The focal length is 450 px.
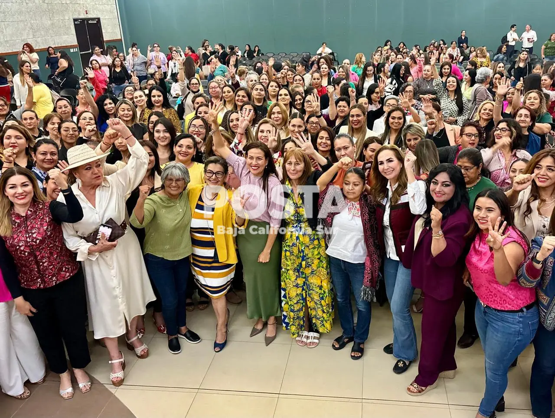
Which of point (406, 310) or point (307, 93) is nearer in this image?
point (406, 310)

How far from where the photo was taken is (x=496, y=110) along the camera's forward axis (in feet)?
15.1

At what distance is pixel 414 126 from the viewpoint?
3.99 m

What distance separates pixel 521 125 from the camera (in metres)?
4.23

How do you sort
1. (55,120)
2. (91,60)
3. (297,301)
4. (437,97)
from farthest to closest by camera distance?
1. (91,60)
2. (437,97)
3. (55,120)
4. (297,301)

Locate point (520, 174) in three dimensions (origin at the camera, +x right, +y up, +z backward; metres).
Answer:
(1.53, 0.22, -2.82)

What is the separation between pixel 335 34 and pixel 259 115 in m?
16.2

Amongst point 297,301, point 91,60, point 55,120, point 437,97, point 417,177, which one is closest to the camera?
point 417,177

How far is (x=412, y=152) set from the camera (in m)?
3.84

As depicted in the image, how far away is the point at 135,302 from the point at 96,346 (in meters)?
0.74

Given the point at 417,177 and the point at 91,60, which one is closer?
the point at 417,177

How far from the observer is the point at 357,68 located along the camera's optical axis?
9438 millimetres

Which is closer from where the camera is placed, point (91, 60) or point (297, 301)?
point (297, 301)

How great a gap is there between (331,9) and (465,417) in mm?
19707

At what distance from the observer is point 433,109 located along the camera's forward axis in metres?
4.45

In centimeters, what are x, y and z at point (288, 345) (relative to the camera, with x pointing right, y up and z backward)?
(9, -115, -376)

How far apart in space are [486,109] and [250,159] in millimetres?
2737

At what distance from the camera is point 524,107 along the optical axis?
424cm

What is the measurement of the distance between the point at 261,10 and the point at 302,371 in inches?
771

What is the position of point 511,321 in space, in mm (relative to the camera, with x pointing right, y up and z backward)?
(1345, -644, -2574)

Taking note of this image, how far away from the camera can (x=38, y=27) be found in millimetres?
14750

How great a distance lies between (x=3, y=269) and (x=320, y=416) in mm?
2317

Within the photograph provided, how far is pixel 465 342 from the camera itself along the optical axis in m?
3.61
